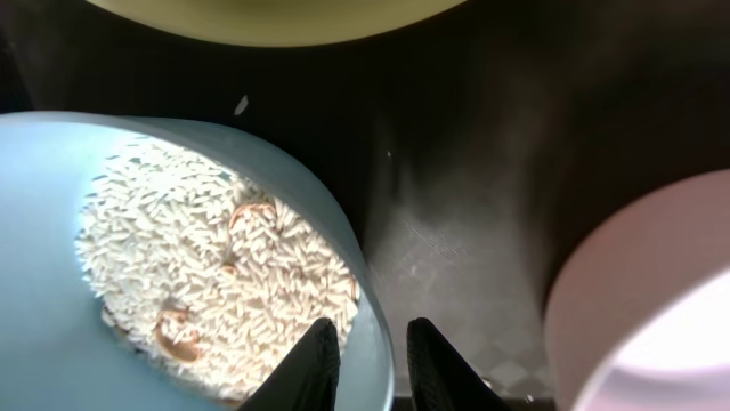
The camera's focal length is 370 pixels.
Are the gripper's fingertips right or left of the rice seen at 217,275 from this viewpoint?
right
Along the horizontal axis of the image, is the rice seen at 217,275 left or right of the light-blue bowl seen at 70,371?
right
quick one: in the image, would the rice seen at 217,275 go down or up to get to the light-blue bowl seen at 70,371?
down
